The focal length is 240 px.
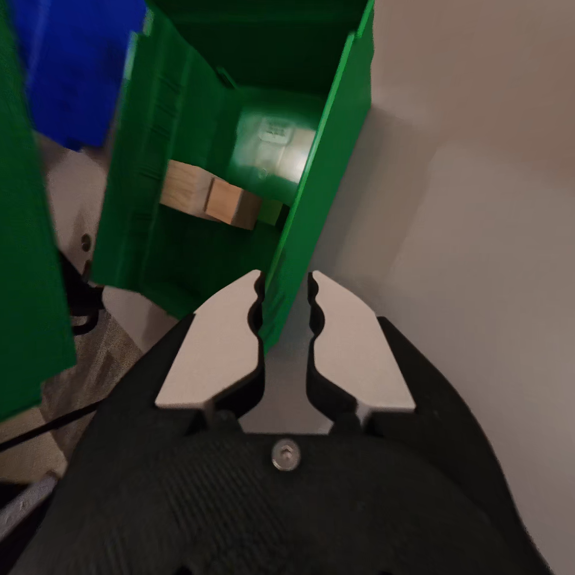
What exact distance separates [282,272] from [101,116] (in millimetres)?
452

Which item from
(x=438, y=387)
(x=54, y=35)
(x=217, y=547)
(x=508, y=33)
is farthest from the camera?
(x=54, y=35)

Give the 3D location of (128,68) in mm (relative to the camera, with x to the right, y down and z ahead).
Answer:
(-146, -201, 221)

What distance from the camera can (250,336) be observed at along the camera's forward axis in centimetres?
8.5

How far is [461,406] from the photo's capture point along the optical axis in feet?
0.211

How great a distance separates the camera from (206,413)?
2.50 inches

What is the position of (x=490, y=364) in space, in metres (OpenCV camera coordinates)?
(0.168, 0.064, 0.200)

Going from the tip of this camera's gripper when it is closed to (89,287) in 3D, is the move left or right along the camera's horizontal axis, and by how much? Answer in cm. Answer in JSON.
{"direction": "left", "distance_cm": 62.7}

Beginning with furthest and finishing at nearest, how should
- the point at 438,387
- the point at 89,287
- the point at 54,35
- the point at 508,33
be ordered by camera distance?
the point at 89,287
the point at 54,35
the point at 508,33
the point at 438,387

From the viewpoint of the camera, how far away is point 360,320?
94mm

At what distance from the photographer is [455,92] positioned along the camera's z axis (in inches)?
7.91

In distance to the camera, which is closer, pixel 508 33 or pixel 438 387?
pixel 438 387

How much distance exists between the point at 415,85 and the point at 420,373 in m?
0.258

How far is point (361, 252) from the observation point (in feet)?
0.789

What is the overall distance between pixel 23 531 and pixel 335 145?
0.399 meters

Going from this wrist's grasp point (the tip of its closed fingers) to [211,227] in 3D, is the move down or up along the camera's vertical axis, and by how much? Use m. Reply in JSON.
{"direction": "up", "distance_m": 0.072}

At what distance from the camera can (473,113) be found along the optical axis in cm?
19.7

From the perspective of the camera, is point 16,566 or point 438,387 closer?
point 16,566

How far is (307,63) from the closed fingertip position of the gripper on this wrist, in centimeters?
20.1

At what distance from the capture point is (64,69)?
1.090 feet

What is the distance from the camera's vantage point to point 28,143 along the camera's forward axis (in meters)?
0.126

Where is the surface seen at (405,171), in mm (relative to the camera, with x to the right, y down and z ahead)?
(108, -106, 220)

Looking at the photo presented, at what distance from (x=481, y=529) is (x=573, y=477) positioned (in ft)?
0.821

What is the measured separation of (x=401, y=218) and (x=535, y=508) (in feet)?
0.846

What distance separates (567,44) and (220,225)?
33.1 centimetres

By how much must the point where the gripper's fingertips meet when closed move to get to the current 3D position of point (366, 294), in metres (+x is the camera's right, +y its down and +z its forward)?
(0.079, 0.014, 0.095)
